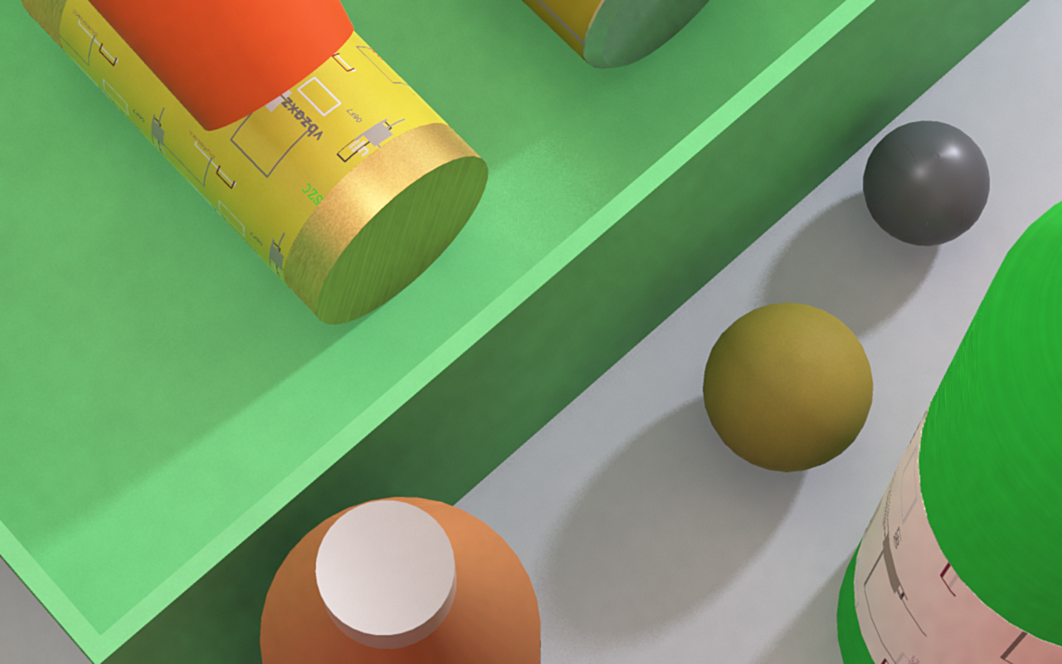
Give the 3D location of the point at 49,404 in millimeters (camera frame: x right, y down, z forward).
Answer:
(-151, 23, 704)

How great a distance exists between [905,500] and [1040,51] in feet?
0.823

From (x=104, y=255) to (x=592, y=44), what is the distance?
0.171 meters

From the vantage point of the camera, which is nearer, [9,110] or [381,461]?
[381,461]

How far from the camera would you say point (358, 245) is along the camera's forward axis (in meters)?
0.660

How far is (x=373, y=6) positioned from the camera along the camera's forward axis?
2.474 feet

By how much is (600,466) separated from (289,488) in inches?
6.00

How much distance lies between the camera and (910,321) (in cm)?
71.7

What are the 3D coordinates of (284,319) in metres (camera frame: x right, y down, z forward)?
(-0.078, -0.004, 0.714)

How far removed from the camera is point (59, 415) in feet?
2.304

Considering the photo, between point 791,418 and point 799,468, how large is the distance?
0.023 metres

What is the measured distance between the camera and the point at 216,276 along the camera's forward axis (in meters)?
0.719

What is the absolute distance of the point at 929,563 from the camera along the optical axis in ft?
1.783

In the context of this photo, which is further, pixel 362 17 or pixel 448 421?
pixel 362 17

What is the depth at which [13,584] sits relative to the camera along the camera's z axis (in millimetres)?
686

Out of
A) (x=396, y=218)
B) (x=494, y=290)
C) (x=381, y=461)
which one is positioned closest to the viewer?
(x=381, y=461)

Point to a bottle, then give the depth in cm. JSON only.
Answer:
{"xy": [401, 592], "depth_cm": 48.2}

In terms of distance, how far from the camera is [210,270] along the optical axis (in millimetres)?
720
